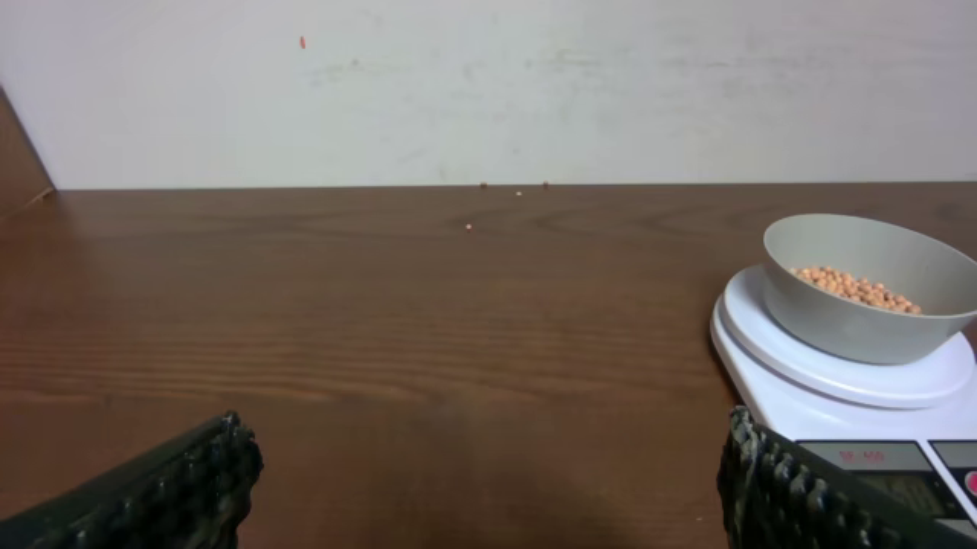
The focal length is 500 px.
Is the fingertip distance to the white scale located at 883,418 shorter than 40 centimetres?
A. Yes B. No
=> A
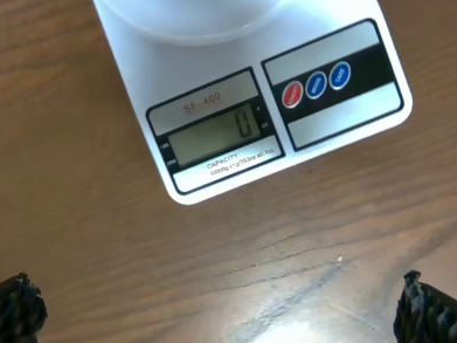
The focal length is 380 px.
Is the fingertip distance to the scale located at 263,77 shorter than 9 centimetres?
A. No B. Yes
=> A
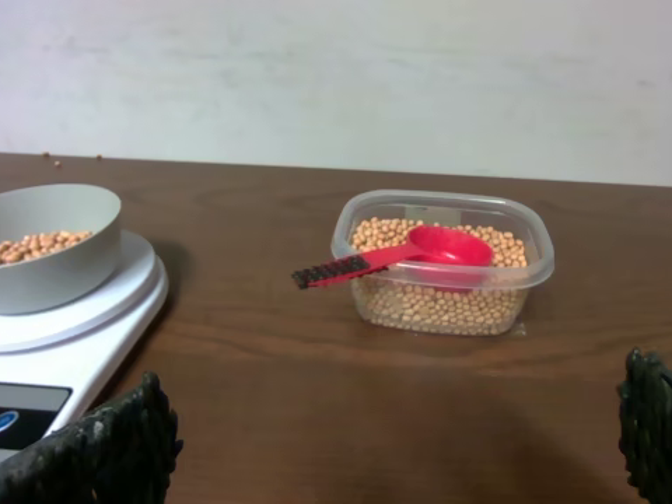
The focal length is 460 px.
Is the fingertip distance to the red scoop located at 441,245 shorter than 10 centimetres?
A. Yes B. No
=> B
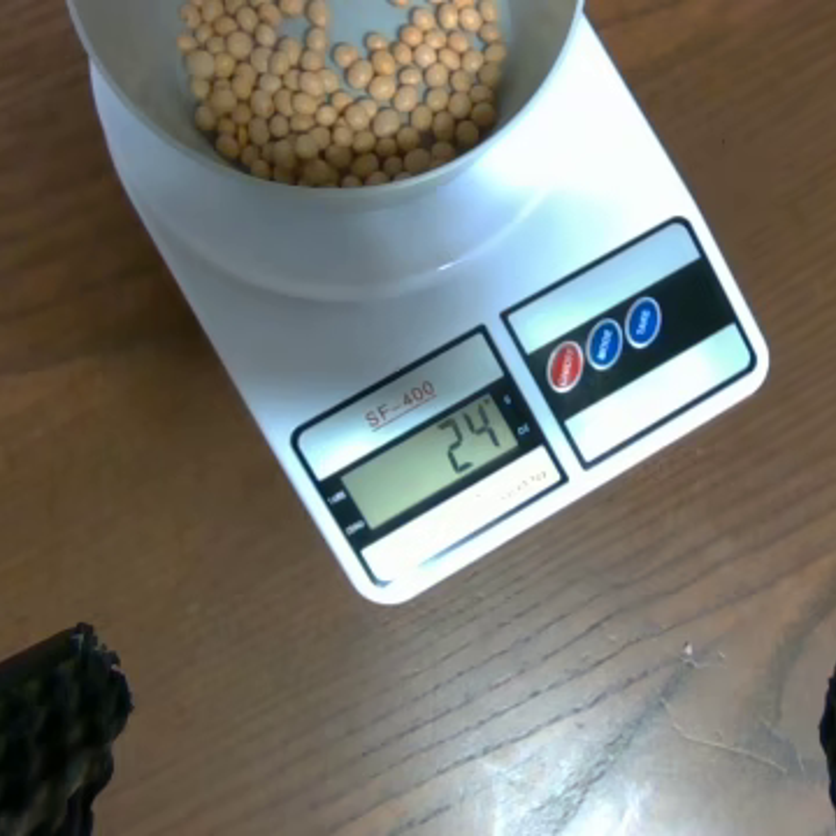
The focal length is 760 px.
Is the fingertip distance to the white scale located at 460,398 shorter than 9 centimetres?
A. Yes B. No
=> B
